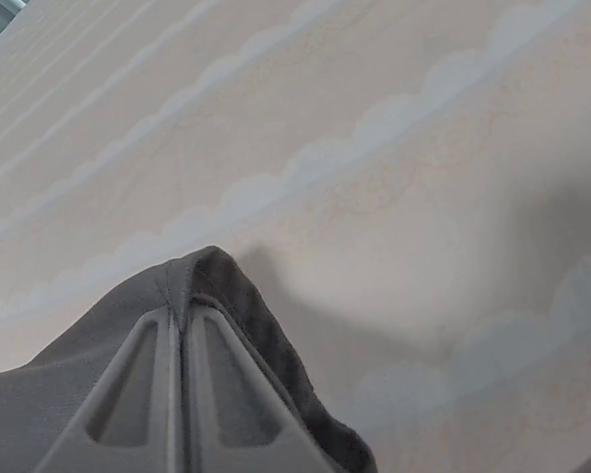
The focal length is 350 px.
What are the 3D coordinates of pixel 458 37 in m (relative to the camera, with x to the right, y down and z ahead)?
(0.064, -0.066, 0.116)

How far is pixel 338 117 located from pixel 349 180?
0.086 feet

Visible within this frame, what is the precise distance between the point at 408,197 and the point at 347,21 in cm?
8.5

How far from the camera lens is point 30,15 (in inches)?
23.33

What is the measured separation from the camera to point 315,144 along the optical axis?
0.13 metres

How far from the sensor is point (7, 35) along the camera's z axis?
2.183 feet

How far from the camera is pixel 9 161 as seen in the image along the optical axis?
26.4 centimetres

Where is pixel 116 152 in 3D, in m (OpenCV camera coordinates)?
(-0.104, -0.046, 0.183)

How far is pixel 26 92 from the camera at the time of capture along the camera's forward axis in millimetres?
322

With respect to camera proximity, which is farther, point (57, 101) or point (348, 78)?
point (57, 101)

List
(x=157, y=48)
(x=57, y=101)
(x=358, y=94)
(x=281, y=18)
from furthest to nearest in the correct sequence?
(x=57, y=101), (x=157, y=48), (x=281, y=18), (x=358, y=94)

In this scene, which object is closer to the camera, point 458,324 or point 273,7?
point 458,324

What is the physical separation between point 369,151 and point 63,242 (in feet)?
0.56

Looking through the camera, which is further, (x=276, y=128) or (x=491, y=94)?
(x=276, y=128)

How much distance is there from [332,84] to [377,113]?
2.4 centimetres

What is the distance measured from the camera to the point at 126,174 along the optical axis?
0.564 ft

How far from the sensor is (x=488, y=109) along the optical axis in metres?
0.11

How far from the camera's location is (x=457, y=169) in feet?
0.35

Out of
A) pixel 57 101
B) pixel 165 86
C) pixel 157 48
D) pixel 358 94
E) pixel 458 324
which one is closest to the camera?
pixel 458 324

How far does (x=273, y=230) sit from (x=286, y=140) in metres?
0.04

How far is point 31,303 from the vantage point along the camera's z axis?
173 millimetres

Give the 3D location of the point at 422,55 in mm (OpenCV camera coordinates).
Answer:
(50, -62, 121)
